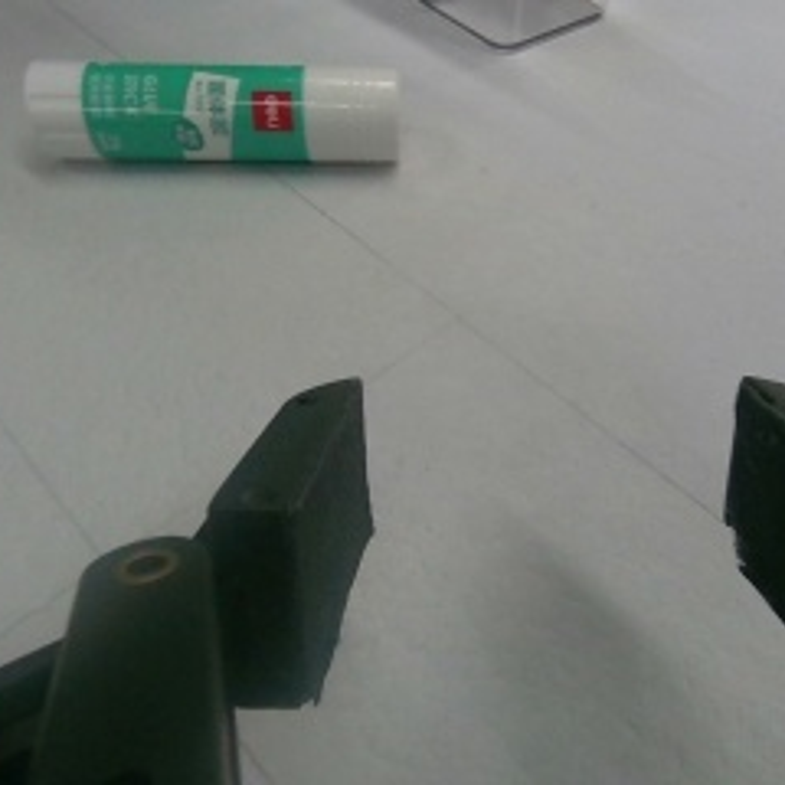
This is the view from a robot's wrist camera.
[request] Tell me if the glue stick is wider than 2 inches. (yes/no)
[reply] no
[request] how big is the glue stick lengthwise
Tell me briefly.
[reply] Around 4 inches long.
